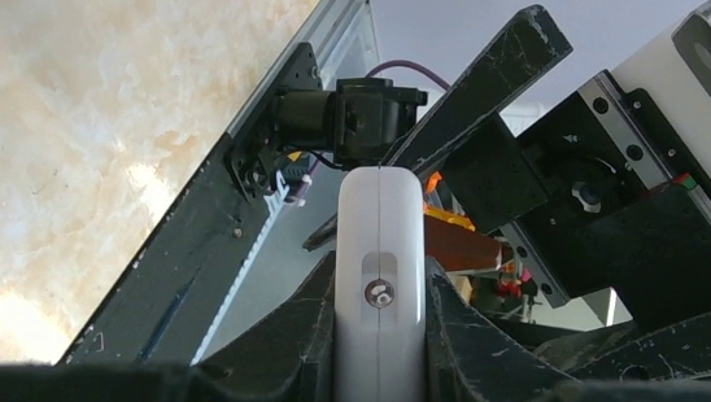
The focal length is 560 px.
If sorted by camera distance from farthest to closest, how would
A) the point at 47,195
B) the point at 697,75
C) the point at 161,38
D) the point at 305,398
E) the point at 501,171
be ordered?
the point at 161,38 > the point at 47,195 > the point at 501,171 > the point at 697,75 > the point at 305,398

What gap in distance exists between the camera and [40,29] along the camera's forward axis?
1.056 feet

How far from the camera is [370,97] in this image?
505 millimetres

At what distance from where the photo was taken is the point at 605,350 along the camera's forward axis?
0.637 ft

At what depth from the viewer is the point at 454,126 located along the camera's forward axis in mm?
206

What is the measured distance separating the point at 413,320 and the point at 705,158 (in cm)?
13.7

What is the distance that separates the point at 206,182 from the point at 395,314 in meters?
0.405

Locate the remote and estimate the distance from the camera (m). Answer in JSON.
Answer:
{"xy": [380, 274], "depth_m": 0.105}

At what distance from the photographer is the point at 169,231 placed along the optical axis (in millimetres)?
443

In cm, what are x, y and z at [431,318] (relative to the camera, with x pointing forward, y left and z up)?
(10.8, -1.5, -2.3)

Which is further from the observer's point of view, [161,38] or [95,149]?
[161,38]

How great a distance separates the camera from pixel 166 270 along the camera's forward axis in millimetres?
445

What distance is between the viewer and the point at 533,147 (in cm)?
22.5

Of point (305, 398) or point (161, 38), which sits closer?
point (305, 398)

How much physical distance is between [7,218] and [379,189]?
0.283 m

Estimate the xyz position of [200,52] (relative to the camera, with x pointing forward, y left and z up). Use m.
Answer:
(0.462, 0.126, 0.122)

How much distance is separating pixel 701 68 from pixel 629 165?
0.044m

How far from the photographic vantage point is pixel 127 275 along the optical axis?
0.406 meters
